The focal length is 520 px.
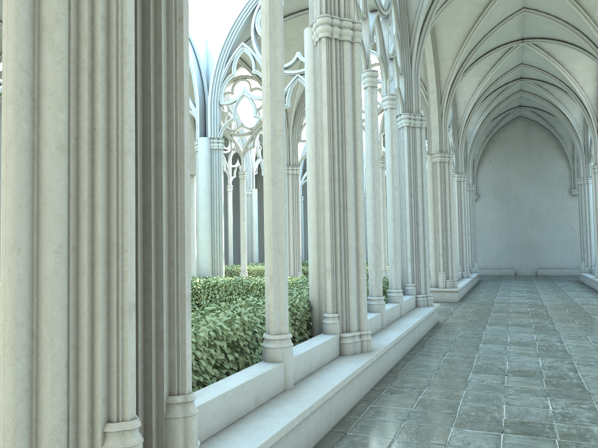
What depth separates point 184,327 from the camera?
2545 mm

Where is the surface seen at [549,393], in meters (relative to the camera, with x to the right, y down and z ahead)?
(2.52, 1.71, 5.22)

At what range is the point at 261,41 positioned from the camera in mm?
4451

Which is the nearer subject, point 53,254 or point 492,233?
point 53,254

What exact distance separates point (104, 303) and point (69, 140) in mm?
692

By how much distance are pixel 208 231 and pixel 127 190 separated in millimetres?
9533

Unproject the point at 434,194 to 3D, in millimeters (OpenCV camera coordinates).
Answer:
(3765, -818, 14359)

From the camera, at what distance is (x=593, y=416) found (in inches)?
177

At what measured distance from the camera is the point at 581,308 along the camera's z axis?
1203cm

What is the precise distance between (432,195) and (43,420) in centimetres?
1333

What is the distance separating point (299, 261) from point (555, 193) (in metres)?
15.2

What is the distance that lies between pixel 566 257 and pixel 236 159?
1776cm

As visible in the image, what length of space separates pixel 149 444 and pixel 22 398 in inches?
27.1

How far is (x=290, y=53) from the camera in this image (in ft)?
49.3

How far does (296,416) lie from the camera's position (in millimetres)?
3541

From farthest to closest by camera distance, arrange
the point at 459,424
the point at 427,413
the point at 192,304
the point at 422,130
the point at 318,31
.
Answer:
1. the point at 192,304
2. the point at 422,130
3. the point at 318,31
4. the point at 427,413
5. the point at 459,424

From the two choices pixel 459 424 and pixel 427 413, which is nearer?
pixel 459 424

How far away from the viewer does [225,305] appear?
578 centimetres

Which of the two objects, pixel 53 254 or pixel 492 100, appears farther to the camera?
pixel 492 100

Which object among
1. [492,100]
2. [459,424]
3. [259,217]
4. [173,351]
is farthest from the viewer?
[259,217]

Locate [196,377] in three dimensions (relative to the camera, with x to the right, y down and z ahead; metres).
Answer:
(-0.73, 1.09, 3.70)

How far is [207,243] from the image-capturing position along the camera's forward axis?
11599mm

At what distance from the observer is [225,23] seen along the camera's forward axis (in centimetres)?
1386
